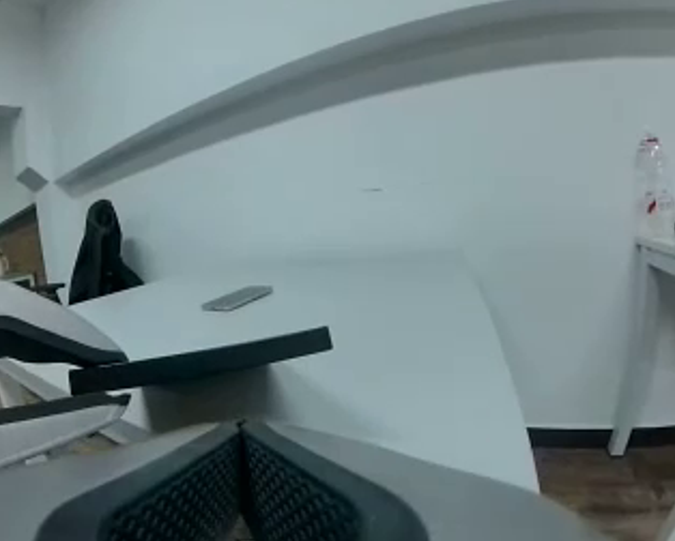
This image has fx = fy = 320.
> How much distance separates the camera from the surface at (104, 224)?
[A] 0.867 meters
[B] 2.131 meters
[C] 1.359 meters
C
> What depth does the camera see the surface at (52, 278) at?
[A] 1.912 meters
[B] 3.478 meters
A
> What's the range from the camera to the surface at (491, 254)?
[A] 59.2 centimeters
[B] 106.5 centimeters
B
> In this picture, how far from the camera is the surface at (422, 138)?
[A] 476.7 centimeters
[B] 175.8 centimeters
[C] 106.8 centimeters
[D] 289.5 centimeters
C
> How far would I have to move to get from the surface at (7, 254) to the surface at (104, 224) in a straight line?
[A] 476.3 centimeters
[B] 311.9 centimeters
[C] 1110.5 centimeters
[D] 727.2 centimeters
B
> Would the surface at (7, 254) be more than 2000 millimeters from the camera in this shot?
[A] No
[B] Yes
B
